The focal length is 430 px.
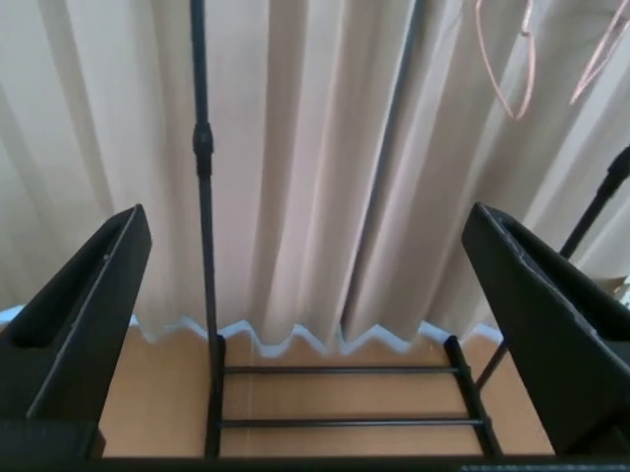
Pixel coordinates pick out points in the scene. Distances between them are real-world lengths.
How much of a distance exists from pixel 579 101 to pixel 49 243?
1.322 m

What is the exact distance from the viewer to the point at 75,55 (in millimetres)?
790

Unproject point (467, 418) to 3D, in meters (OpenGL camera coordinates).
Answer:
(0.434, -0.526, -1.276)

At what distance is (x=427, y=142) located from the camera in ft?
3.295

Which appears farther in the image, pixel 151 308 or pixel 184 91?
pixel 151 308

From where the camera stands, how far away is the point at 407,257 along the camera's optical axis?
1239 mm

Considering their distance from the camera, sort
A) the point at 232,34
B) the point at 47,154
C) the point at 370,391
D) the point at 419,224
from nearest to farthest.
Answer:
1. the point at 232,34
2. the point at 47,154
3. the point at 419,224
4. the point at 370,391

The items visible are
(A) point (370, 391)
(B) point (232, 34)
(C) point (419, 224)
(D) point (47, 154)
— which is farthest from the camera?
(A) point (370, 391)

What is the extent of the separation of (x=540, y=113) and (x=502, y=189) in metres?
0.207

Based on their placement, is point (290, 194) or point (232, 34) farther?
point (290, 194)

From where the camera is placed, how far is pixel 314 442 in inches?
46.62

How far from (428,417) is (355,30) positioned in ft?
3.469

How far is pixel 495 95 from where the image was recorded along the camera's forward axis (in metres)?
0.882

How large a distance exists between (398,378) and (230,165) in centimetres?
85.6

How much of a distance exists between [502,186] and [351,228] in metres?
0.386

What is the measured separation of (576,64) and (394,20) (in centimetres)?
39.0

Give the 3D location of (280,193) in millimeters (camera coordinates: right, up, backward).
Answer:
(-84, 100, -1009)

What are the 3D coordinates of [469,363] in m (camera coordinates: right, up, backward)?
(0.497, -0.417, -1.451)

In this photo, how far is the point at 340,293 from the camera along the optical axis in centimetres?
124.6

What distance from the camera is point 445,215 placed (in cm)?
109.6

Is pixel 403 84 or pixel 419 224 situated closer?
pixel 403 84

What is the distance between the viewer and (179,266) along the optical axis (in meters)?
1.217

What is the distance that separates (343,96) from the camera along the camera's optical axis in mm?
907
